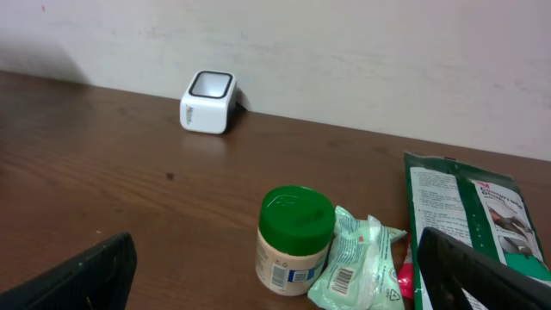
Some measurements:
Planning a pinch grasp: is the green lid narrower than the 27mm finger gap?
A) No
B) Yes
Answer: A
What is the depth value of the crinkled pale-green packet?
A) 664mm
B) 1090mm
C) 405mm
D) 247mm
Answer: D
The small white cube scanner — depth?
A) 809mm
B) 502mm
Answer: B
